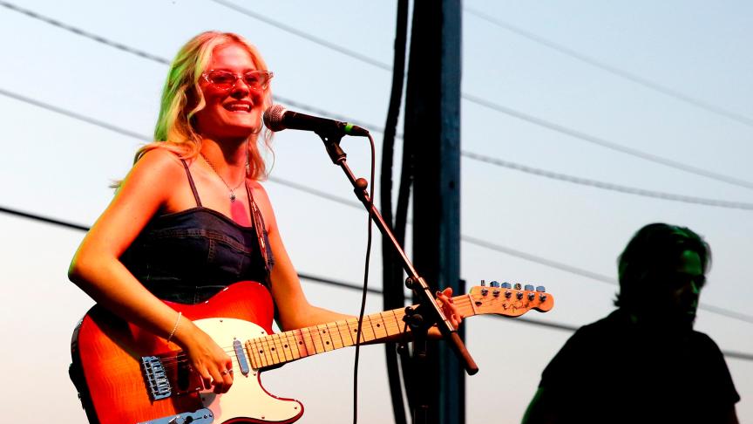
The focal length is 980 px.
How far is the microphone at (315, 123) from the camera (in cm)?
321.3
